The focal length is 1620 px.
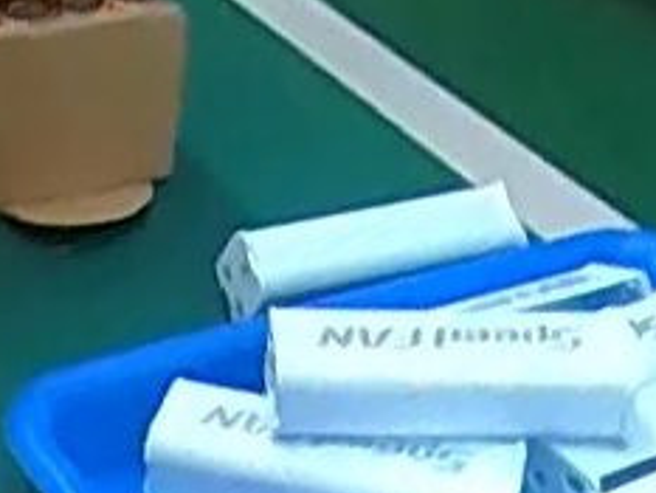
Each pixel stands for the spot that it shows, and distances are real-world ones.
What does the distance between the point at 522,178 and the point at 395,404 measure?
287mm

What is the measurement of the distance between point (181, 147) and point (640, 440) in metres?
0.23

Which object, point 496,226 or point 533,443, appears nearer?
point 533,443

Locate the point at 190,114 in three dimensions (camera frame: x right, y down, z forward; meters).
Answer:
(-0.052, -0.050, 0.606)

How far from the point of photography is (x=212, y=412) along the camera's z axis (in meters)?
0.45

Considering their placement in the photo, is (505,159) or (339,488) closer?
(339,488)

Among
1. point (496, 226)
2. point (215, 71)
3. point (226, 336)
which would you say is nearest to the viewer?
point (226, 336)

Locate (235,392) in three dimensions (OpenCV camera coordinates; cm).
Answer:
(-2.6, 4.1, 45.5)

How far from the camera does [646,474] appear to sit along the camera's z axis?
17.50 inches

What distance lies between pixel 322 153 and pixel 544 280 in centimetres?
15.5

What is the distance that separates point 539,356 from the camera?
1.490 ft

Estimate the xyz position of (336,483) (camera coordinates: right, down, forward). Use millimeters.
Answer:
(2, 64, 444)

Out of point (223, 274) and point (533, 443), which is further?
point (223, 274)

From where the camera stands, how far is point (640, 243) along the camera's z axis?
1.784 ft

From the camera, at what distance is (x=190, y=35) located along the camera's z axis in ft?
1.94

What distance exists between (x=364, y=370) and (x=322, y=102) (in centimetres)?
22.5

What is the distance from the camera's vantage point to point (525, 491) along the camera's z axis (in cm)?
45.1

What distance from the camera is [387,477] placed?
1.455 ft

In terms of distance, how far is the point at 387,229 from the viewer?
538mm

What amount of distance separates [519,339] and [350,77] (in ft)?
0.74

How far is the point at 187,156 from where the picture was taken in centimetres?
61.6

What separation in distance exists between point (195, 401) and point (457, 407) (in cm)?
7.1

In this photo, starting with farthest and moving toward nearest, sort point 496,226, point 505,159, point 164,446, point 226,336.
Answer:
point 505,159 → point 496,226 → point 226,336 → point 164,446
